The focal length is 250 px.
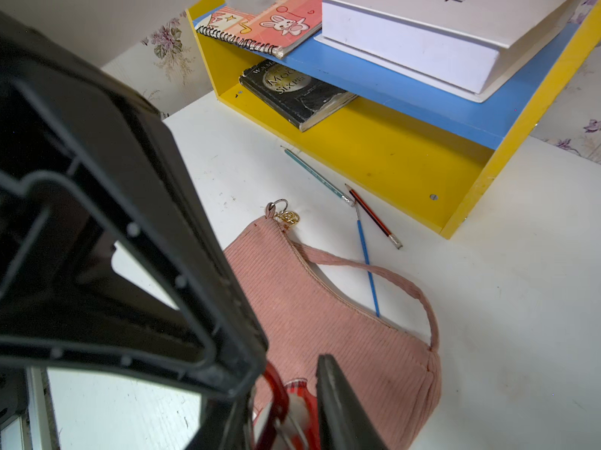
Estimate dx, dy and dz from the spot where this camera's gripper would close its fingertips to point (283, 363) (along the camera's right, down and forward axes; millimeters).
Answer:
(-10, 79, 156)

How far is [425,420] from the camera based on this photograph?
0.711ft

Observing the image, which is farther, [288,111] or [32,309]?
[288,111]

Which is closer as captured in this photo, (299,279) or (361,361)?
(361,361)

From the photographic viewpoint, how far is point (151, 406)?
10.22 inches

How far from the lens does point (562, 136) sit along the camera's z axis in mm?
415

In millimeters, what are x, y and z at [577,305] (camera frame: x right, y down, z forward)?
(285, 78, 286)

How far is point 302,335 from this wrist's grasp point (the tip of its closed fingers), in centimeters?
18.2

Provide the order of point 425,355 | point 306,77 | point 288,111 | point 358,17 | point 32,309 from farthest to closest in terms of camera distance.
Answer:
point 306,77 → point 288,111 → point 358,17 → point 425,355 → point 32,309

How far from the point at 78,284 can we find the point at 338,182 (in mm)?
355

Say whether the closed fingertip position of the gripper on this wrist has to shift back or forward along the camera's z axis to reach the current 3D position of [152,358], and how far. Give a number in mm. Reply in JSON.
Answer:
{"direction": "back", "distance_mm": 34}

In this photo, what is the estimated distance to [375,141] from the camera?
41.9 centimetres

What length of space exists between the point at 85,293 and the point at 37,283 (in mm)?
14

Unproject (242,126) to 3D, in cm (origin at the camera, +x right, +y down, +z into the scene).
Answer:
(-11.6, -18.2, 49.1)

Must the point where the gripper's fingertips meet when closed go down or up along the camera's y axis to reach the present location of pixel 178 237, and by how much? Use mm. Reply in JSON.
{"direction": "up", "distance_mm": 47}

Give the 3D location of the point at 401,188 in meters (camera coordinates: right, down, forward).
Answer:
(0.140, -0.049, 0.368)

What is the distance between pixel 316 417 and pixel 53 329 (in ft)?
0.282

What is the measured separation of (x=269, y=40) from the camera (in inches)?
13.12

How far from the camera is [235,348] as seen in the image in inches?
2.54

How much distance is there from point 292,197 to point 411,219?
0.169 meters

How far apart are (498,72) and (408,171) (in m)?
0.152

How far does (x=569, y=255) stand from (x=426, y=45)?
0.902 ft

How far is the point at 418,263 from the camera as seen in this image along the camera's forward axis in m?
0.321

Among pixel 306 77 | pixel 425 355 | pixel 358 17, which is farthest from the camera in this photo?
pixel 306 77

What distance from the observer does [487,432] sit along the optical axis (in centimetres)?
23.7

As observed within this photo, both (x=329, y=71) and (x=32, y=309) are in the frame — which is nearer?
(x=32, y=309)

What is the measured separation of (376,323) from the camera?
267 millimetres
